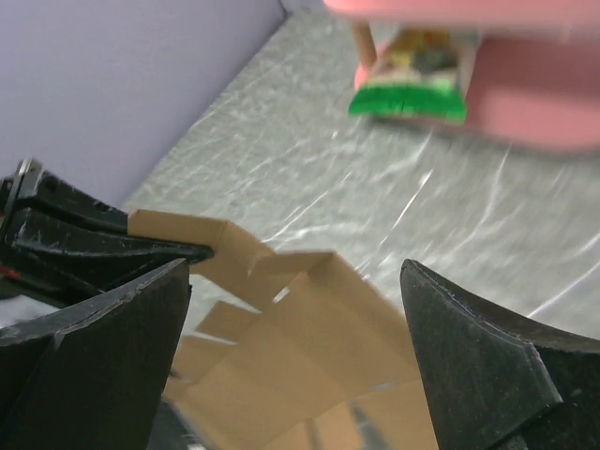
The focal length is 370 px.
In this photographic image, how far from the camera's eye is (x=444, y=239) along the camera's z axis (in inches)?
18.04

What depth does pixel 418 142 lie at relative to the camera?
542 mm

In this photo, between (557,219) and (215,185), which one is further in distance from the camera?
(215,185)

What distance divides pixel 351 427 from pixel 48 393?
374 mm

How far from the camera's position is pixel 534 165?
45.9 centimetres

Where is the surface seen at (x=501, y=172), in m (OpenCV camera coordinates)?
(0.250, -0.064, 0.472)

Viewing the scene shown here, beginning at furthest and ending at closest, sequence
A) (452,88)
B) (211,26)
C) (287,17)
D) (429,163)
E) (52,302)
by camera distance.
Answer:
(287,17), (211,26), (429,163), (452,88), (52,302)

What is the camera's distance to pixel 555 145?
0.43 metres

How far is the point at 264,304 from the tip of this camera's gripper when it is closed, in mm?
180

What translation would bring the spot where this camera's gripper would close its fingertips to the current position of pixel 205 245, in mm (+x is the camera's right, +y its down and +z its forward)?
(-70, -2, 125)

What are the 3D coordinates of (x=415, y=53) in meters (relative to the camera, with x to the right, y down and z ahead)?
(0.141, -0.219, 0.474)

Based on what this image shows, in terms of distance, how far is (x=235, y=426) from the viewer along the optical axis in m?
0.42

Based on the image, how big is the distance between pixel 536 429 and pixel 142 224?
0.24 m

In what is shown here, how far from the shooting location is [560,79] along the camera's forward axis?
1.540 feet

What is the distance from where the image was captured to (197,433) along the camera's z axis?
0.46 m

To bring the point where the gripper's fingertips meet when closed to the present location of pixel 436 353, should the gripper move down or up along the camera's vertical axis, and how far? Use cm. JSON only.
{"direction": "down", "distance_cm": 2.0}

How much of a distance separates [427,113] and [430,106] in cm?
1.3

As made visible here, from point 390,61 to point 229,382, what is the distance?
45.4 cm

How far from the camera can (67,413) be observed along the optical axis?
0.246 feet

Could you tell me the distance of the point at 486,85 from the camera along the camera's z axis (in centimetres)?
50.8

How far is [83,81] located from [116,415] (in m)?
0.70

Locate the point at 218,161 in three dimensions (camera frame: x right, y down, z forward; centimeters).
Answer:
(-16.5, -11.5, 69.1)

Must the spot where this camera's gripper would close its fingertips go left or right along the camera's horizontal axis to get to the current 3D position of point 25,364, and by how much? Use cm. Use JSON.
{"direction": "left", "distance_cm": 4.4}

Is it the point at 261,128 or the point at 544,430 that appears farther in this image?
the point at 261,128

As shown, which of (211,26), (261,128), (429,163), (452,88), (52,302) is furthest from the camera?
(211,26)

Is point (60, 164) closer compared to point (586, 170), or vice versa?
point (586, 170)

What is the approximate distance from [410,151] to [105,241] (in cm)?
42.9
